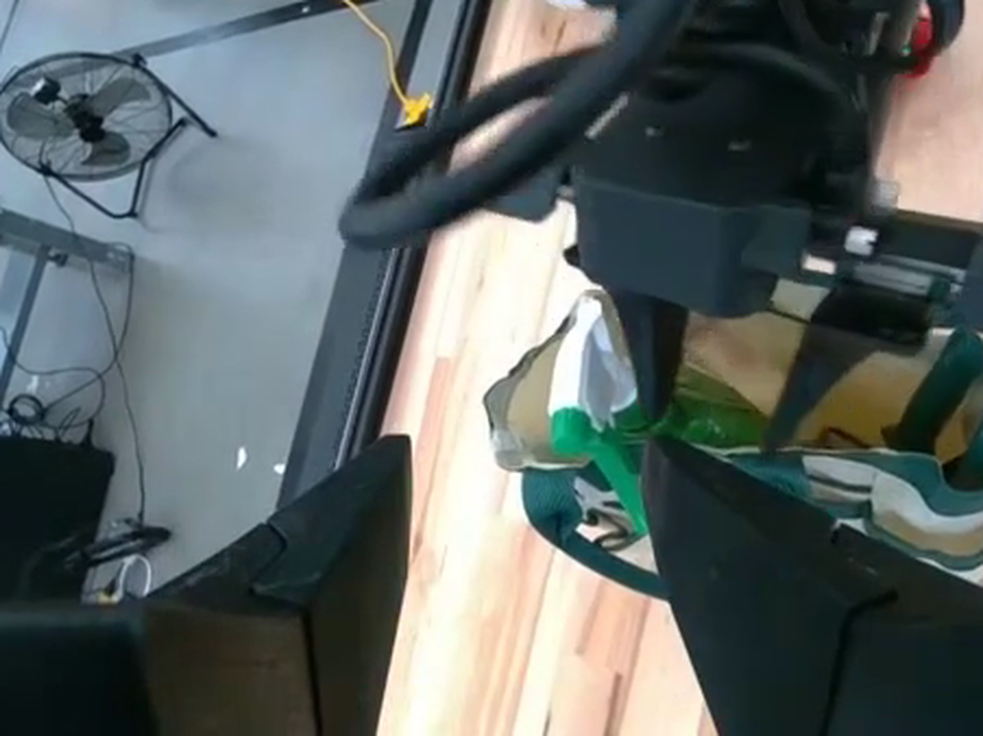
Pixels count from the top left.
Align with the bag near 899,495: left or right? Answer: right
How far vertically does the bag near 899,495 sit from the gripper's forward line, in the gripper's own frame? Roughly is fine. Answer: down 72mm
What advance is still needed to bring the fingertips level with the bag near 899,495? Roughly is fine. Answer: 111mm
